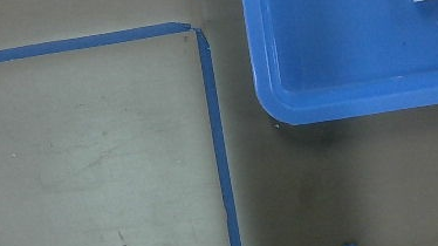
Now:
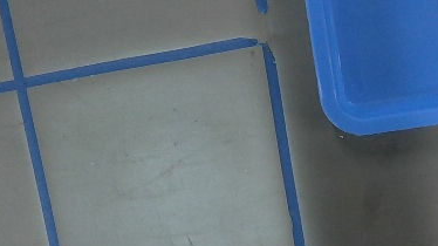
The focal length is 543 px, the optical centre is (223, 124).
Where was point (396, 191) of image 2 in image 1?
[332, 181]
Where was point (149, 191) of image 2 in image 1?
[76, 183]
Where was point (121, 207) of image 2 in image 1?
[46, 201]
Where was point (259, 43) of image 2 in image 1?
[192, 28]
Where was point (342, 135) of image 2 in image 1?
[278, 124]
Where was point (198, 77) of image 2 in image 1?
[128, 63]
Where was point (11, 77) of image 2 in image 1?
out of view
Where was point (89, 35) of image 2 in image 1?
[9, 16]
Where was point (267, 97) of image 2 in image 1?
[201, 85]
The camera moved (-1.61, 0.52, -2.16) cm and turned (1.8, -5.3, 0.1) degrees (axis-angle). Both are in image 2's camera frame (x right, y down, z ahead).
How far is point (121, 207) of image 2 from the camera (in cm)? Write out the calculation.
Match in image 1: (46, 201)
Lens distortion: small
Corrected for the turn = (46, 201) rotated by (-1.8, 5.3, -0.1) degrees = (100, 217)
Shift in x = 100 - 121 = -21 px
Pixels from centre = 100 - 223 = -123 px
Depth = (focal length * move right - pixels from centre * move ahead) / shift = (543 * (-1.61) - (-123) * (-2.16)) / (-21) = (-874.23 - 265.68) / (-21) = -1139.91 / (-21) = 54.3 cm
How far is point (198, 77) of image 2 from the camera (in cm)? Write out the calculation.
Match in image 1: (128, 63)
Lens distortion: small
Corrected for the turn = (128, 63) rotated by (-1.8, 5.3, -0.1) degrees = (179, 81)
Shift in x = 179 - 198 = -19 px
Pixels from centre = 179 - 223 = -44 px
Depth = (focal length * move right - pixels from centre * move ahead) / shift = (543 * (-1.61) - (-44) * (-2.16)) / (-19) = (-874.23 - 95.04) / (-19) = -969.27 / (-19) = 51.0 cm
